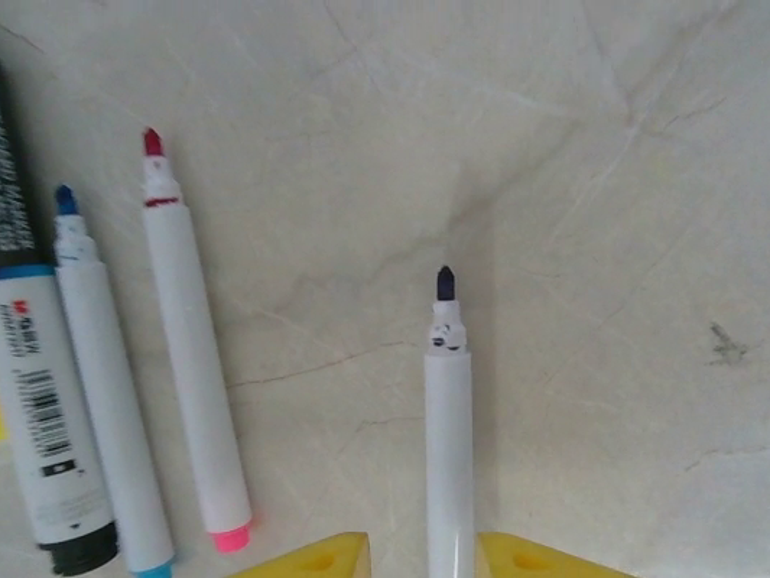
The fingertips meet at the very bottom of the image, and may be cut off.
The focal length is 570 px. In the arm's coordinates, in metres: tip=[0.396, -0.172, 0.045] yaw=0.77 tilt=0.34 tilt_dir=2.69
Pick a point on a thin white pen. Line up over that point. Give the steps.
Thin white pen: at (448, 490)
Where the gripper would land: (435, 503)
Offset right in the picture ~ 0.003 m
Offset up in the picture ~ 0.003 m
Picture right, in the arm's axes = (cos(yaw), sin(yaw)) = (cos(0.77), sin(0.77)) = (0.718, 0.696)
Picture up, in the arm's axes = (-sin(yaw), cos(yaw)) = (-0.696, 0.718)
Move = offset right * picture right + offset up * picture up = 0.003 * (0.718, 0.696) + 0.003 * (-0.696, 0.718) = (0.000, 0.004) m
Goal = tip + move = (0.396, -0.172) + (0.000, 0.004) = (0.396, -0.168) m
Distance to move = sqrt(0.000**2 + 0.004**2) = 0.004 m
Lined up before moving (within 0.02 m)? 0.004 < 0.02, so yes
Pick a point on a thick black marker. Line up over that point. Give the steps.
Thick black marker: at (22, 347)
Where the gripper would land: (435, 503)
Offset right in the picture ~ -0.082 m
Offset up in the picture ~ 0.033 m
Picture right, in the arm's axes = (cos(yaw), sin(yaw)) = (cos(0.77), sin(0.77)) = (0.718, 0.696)
Picture up, in the arm's axes = (-sin(yaw), cos(yaw)) = (-0.696, 0.718)
Move = offset right * picture right + offset up * picture up = -0.082 * (0.718, 0.696) + 0.033 * (-0.696, 0.718) = (-0.082, -0.033) m
Goal = tip + move = (0.396, -0.172) + (-0.082, -0.033) = (0.314, -0.205) m
Distance to move = sqrt((-0.082)**2 + (-0.033)**2) = 0.088 m
Lined up before moving (within 0.02 m)? 0.088 >= 0.02, so no
